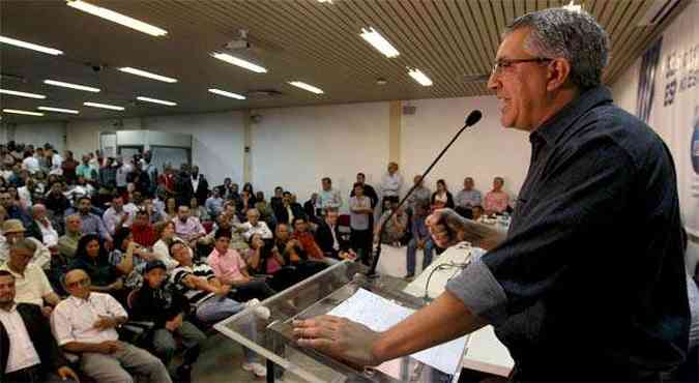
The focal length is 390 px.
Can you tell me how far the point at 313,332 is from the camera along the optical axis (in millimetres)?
665

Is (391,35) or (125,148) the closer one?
(391,35)

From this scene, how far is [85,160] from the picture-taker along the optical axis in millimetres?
9883

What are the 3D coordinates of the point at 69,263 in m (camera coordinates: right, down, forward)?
(-2.82, 0.72, 3.96)

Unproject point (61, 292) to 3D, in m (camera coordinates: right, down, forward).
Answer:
(-2.70, 0.95, 3.69)

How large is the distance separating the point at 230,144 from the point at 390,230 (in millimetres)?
6828

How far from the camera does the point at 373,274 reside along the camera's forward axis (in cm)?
126

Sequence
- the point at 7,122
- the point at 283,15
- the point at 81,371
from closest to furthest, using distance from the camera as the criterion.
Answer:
1. the point at 81,371
2. the point at 283,15
3. the point at 7,122

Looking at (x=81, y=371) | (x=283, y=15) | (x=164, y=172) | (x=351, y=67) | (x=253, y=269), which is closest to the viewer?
(x=81, y=371)

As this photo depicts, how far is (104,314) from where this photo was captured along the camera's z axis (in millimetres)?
2816

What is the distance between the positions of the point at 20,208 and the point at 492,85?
637 cm

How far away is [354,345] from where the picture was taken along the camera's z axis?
0.64 metres

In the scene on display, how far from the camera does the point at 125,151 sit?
37.1 ft

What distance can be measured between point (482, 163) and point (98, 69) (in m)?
7.07

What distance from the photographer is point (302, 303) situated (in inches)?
41.0

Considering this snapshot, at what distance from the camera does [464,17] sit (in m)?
3.66

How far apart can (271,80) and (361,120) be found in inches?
116

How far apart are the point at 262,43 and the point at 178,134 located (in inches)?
322

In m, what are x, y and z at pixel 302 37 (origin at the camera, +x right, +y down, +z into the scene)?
(-0.52, -1.73, 4.42)

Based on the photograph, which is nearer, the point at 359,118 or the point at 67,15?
the point at 67,15

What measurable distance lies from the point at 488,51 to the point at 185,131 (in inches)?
391

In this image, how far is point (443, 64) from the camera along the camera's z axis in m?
5.46

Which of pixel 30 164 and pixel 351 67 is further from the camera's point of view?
pixel 30 164
